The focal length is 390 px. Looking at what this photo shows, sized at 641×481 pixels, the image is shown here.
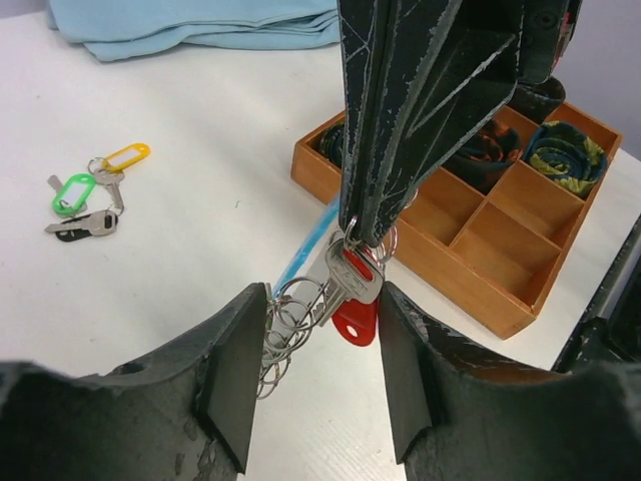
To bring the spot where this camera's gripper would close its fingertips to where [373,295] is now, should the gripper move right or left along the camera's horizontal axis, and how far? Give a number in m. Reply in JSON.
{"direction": "right", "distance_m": 0.019}

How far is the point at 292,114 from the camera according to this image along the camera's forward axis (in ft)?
1.542

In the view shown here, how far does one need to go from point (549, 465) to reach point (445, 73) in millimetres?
112

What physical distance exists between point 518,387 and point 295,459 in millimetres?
265

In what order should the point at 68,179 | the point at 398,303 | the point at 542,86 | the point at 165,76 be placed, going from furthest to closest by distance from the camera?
the point at 542,86 → the point at 165,76 → the point at 68,179 → the point at 398,303

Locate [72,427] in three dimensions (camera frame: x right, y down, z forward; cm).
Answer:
(-2.7, 2.0, 4.1)

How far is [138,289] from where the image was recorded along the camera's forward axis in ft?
1.025

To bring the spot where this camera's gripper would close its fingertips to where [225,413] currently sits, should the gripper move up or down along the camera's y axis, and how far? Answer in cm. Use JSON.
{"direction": "down", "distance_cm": 2.0}

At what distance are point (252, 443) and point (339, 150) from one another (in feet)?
0.814

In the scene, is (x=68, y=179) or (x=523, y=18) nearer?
(x=523, y=18)

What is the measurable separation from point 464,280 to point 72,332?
12.25 inches

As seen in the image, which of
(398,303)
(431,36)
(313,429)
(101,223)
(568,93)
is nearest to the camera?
(431,36)

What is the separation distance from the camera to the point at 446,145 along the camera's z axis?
0.138m

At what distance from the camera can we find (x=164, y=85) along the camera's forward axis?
0.456 metres

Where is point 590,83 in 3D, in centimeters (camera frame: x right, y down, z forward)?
(41.2, -24.4, 60.4)

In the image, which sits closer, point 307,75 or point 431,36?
point 431,36

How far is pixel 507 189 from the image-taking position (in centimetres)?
44.2

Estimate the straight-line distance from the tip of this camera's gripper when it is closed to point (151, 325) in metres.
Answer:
0.205

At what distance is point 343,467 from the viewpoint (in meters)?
0.268

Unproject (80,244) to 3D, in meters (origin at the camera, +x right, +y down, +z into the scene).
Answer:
(-0.206, 0.004, 0.325)

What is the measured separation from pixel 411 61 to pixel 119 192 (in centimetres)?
33.7

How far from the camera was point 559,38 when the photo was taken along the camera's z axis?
12.0 centimetres

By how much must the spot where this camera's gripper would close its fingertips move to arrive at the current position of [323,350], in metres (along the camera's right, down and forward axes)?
(-0.001, 0.069, 0.163)

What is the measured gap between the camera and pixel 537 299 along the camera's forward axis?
32.3 centimetres

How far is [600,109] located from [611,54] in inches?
3.22

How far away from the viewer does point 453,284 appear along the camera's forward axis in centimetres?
34.7

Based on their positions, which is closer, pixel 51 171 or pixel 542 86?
pixel 51 171
